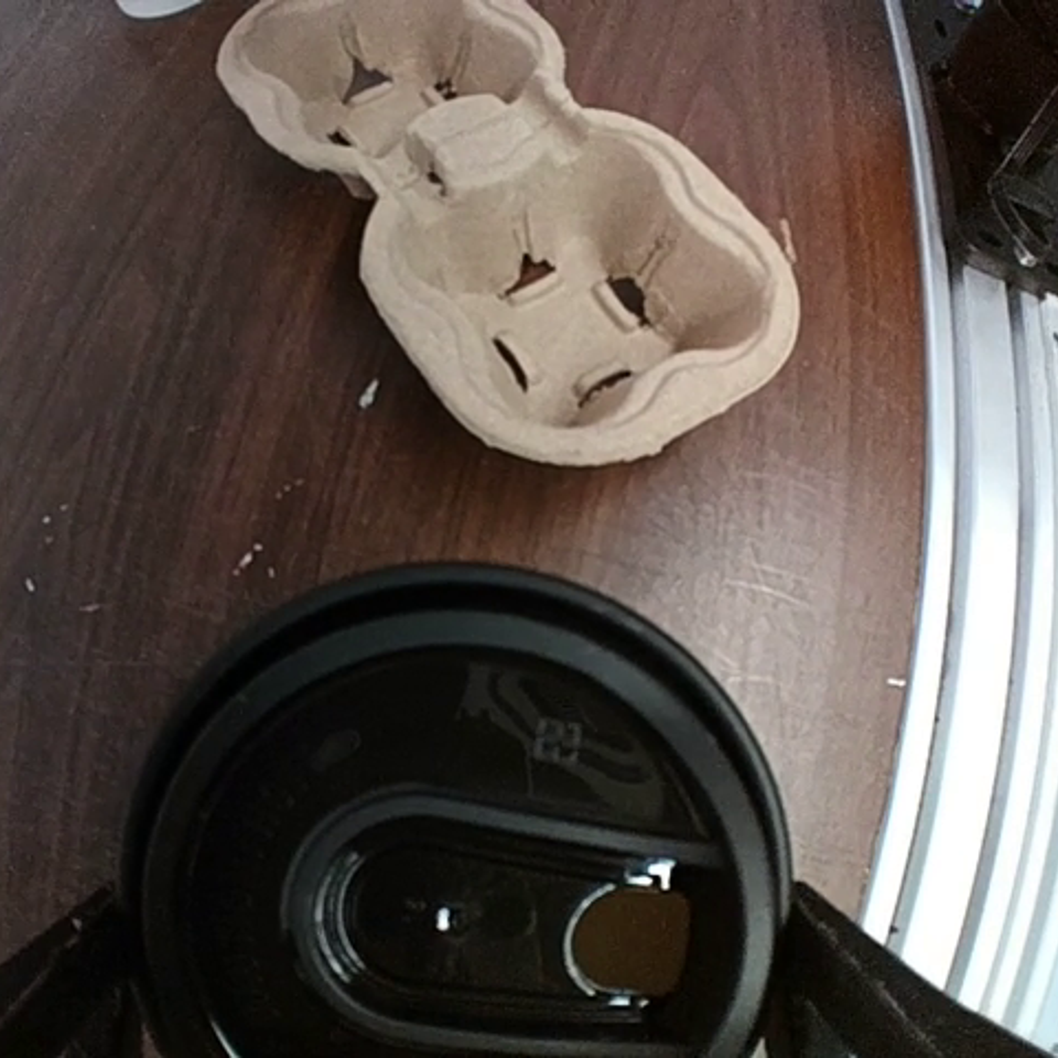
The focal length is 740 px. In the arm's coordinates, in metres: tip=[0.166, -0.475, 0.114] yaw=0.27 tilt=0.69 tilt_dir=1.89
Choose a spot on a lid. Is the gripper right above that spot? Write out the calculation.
Lid: pixel (457, 814)
Spot straight below the gripper: (457, 935)
Error right in the picture ≈ 0.001 m
Error up in the picture ≈ 0.018 m
Picture right, in the arm's axes = (cos(yaw), sin(yaw)) = (cos(0.27), sin(0.27)) = (0.964, 0.267)
Picture up, in the arm's axes = (-sin(yaw), cos(yaw)) = (-0.267, 0.964)
Move = error right × picture right + error up × picture up = 0.001 × (0.964, 0.267) + 0.018 × (-0.267, 0.964) = (-0.004, 0.018) m
New position = tip + move = (0.166, -0.475) + (-0.004, 0.018) = (0.162, -0.457) m
Length of the move = √((-0.004)² + 0.018²) = 0.018 m
Lined up (within 0.02 m)? 0.018 < 0.02, so yes
